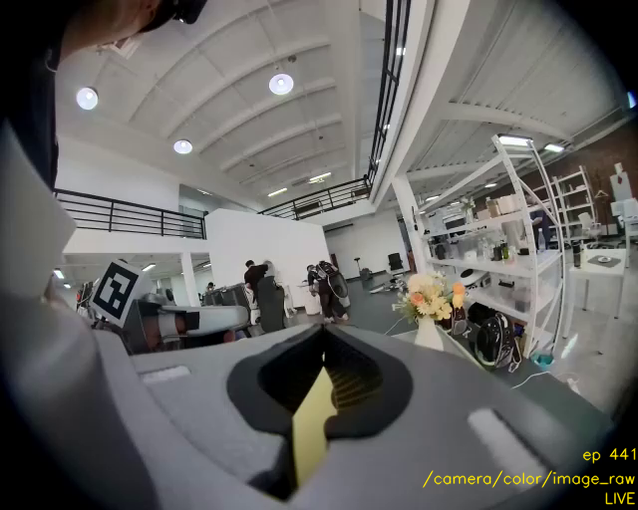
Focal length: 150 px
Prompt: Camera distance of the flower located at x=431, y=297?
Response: That's 1.2 feet.

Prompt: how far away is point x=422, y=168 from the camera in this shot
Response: Estimated at 9.0 feet.

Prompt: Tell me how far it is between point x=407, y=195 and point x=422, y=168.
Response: Somewhere around 3.5 feet.

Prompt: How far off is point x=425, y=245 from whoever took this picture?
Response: Approximately 7.7 feet.

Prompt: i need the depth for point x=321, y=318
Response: 9.7 feet from the camera.

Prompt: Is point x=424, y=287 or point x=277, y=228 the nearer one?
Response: That's point x=424, y=287.

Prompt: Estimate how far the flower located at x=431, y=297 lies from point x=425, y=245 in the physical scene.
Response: Straight line: 8.2 feet.

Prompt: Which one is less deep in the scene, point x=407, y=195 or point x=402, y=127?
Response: That would be point x=402, y=127.

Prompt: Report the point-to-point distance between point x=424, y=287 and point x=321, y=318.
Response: Somewhere around 9.5 feet.

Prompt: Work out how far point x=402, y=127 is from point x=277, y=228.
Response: My estimate is 10.5 feet.

